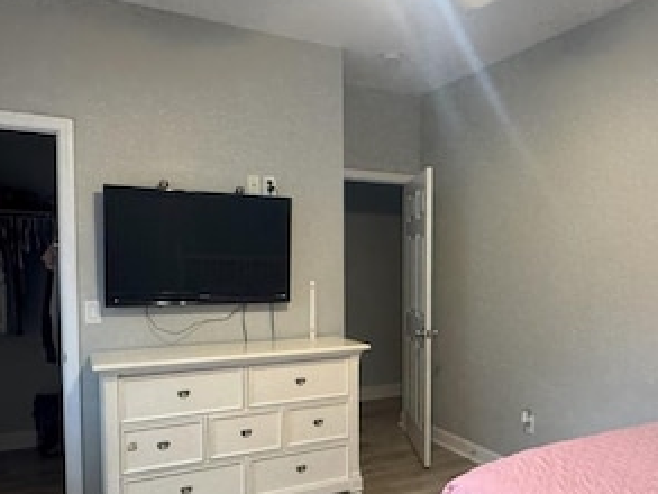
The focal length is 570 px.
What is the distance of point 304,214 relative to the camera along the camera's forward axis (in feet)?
11.2

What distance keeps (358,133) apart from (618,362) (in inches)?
93.1

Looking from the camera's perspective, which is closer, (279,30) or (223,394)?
(223,394)

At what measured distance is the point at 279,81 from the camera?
3370 millimetres

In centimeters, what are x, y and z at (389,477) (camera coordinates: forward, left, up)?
(348, -40, -147)

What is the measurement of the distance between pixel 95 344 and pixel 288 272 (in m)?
1.03

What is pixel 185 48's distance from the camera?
10.4ft

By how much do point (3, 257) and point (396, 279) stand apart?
3.21 metres

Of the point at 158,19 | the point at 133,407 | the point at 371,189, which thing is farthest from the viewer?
the point at 371,189

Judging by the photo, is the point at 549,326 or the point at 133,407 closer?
the point at 133,407

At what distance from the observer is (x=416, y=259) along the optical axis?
3.84 metres

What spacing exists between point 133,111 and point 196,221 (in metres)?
0.61

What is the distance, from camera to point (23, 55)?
9.59 feet

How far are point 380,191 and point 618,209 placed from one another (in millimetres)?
3017

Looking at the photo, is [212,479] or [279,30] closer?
[212,479]

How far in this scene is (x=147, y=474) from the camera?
8.70ft

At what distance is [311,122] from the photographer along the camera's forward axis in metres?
3.44

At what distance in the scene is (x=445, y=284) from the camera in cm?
408

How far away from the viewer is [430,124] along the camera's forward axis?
4246 mm

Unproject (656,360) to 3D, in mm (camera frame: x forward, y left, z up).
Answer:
(2522, -1593, -552)

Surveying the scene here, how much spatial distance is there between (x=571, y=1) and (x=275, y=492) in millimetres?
2849

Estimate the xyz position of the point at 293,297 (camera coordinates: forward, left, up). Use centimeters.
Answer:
(338, 18, -31)

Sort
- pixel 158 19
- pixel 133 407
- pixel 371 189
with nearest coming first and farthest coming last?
pixel 133 407
pixel 158 19
pixel 371 189
